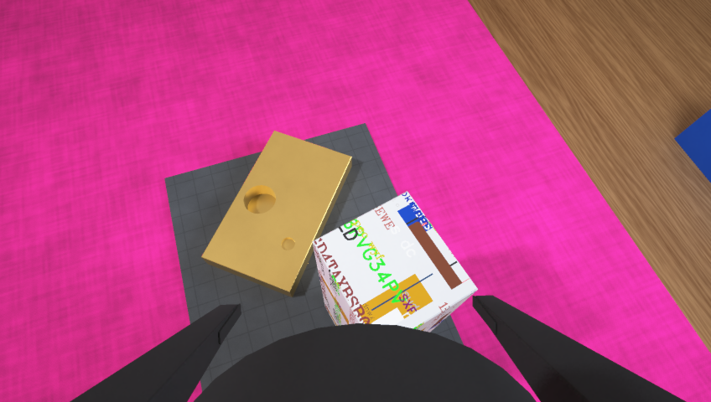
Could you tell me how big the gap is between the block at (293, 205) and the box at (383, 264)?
36 millimetres
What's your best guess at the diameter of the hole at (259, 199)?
35 millimetres
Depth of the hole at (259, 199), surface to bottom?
21 millimetres
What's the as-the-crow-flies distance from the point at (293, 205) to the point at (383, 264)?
224 millimetres
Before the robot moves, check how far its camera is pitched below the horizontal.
64 deg
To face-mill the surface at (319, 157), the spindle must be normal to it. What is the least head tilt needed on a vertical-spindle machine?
0 deg
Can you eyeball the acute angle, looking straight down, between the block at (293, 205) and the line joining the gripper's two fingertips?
67 deg
